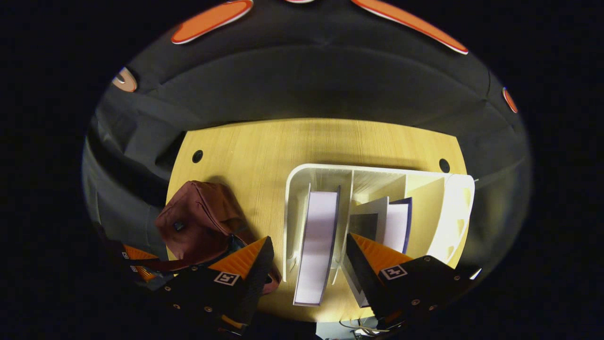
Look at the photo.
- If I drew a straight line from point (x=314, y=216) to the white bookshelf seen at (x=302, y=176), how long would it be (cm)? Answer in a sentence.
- Taking depth into account, point (x=314, y=216) and the white bookshelf seen at (x=302, y=176) are 9.2 cm apart.
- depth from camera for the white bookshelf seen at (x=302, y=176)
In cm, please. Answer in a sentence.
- From the viewpoint of this photo, the white bookshelf seen at (x=302, y=176) is 21.7 cm away.
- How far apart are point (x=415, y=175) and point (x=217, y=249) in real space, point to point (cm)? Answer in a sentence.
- The segment joining point (x=415, y=175) and point (x=217, y=249) has a length of 42.3 cm.
